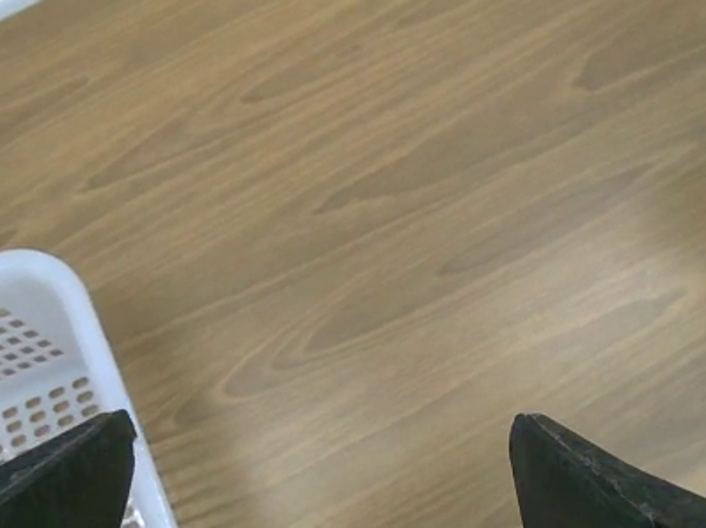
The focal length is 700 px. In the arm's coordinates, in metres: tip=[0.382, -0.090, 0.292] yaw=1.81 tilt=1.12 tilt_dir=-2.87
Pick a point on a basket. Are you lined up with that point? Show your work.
Basket: pixel (41, 279)
Spot straight below the gripper: (369, 480)
Offset right in the picture ≈ -0.154 m
Offset up in the picture ≈ 0.093 m
Picture right, in the arm's axes = (cos(yaw), sin(yaw)) = (cos(1.81), sin(1.81)) = (-0.237, 0.972)
Picture up, in the arm's axes = (-sin(yaw), cos(yaw)) = (-0.972, -0.237)
Move = offset right · picture right + offset up · picture up = -0.154 · (-0.237, 0.972) + 0.093 · (-0.972, -0.237) = (-0.054, -0.172) m
Target = tip + move = (0.382, -0.090) + (-0.054, -0.172) = (0.328, -0.262) m
Length of the move = √((-0.054)² + (-0.172)²) = 0.180 m
Lined up (within 0.02 m)? 0.180 ≥ 0.02, so no
